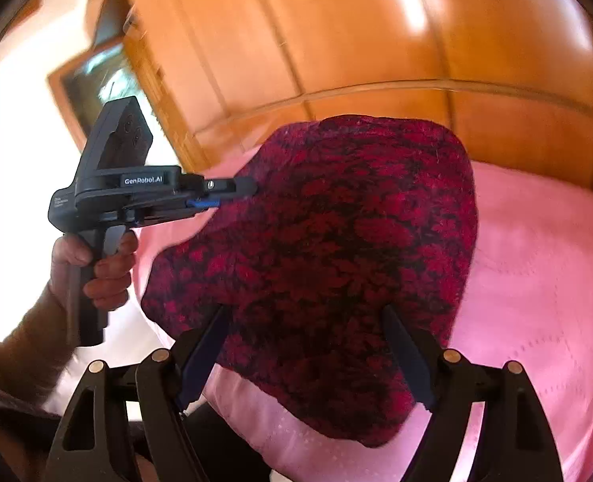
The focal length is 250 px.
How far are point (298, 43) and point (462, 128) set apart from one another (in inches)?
18.60

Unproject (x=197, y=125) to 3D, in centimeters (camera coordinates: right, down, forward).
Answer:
(-48.6, -56.5, 104.4)

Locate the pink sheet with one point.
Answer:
(541, 277)

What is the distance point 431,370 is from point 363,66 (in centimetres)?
61.7

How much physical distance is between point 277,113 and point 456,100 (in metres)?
0.550

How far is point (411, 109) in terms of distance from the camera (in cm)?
47.3

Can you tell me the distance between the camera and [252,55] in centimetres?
60.0

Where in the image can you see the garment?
[342,237]

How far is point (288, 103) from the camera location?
0.677 meters

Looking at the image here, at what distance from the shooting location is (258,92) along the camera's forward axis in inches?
27.78

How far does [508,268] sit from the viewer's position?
0.202 meters

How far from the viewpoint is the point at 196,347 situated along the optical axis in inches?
3.32

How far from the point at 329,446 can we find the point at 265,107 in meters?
0.864

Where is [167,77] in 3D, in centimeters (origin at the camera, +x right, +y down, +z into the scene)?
(-65.1, -81.4, 89.6)

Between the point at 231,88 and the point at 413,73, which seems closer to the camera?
the point at 413,73

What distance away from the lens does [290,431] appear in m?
0.166

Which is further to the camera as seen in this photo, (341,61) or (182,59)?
(182,59)

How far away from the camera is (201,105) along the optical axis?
915 millimetres

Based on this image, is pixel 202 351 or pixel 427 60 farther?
pixel 427 60
